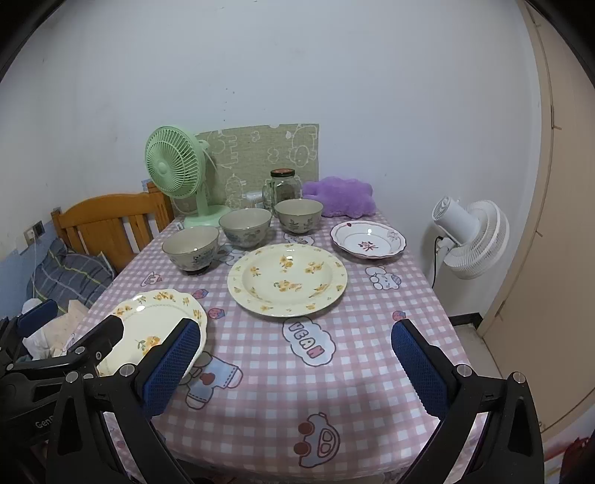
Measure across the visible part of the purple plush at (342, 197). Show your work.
True size: about 21.6 cm
Edges: (303, 195), (373, 199)
Size in pixels = sqrt((373 - 303)^2 + (199 - 195)^2) = 70 px
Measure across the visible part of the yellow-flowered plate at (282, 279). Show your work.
True size: about 20.0 cm
Edges: (227, 280), (347, 280)
Size in pixels = 347 - 227 = 120 px
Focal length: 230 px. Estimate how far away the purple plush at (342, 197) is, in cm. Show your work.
Distance from the camera = focal length * true size / size in pixels = 230 * 21.6 / 70 = 71.0 cm
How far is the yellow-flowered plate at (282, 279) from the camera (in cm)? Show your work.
Distance from the camera = focal length * true size / size in pixels = 230 * 20.0 / 120 = 38.3 cm
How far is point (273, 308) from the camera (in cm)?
31.9
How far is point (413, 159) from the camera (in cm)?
65.7
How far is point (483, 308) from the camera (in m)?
1.02
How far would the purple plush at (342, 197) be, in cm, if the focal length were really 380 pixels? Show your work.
Distance from the camera = focal length * true size / size in pixels = 380 * 21.6 / 70 = 117.3 cm
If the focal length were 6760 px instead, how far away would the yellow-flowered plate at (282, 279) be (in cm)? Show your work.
Distance from the camera = focal length * true size / size in pixels = 6760 * 20.0 / 120 = 1126.7 cm
